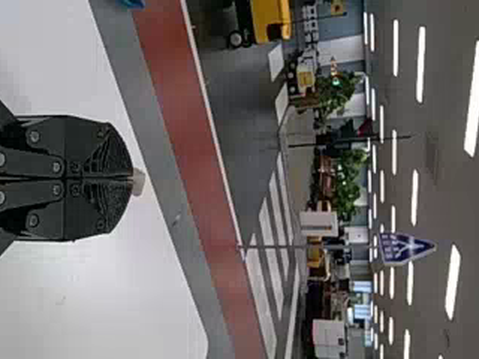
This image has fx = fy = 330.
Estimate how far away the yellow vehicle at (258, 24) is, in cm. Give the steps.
Real size ≈ 63.1 cm
Edges: (238, 24), (291, 24)
Apparent size = 291 - 238 = 53 px
Depth = focal length · real size / apparent size = 330 · 63.1 / 53 = 392.9 cm
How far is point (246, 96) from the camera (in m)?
4.596
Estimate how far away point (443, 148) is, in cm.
486.2
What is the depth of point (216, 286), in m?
3.088
